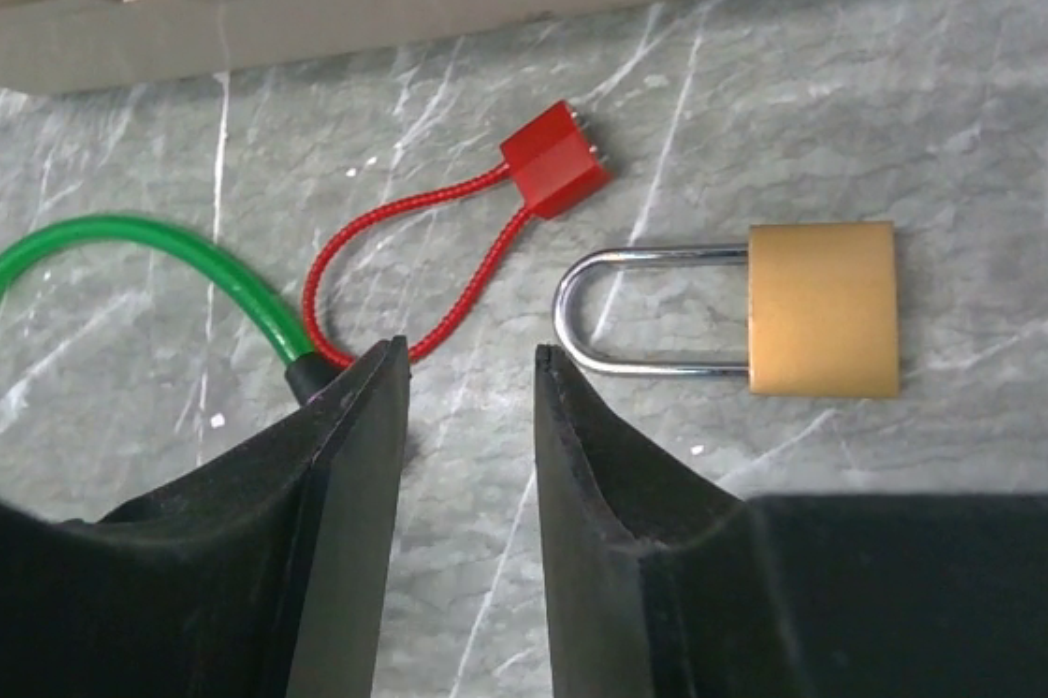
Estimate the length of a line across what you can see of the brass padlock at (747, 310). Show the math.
Real span ≈ 11.3 cm
Opposite edges: (554, 310), (897, 310)
Span in the image = 897 - 554 = 343 px
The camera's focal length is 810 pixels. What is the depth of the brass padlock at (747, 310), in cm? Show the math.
Depth = focal length · real span / span in the image = 810 · 11.3 / 343 = 26.7 cm
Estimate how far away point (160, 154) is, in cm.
38.7
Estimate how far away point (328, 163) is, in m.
0.353
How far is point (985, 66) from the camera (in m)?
0.270
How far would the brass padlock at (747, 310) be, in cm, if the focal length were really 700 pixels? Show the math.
Depth = focal length · real span / span in the image = 700 · 11.3 / 343 = 23.1 cm
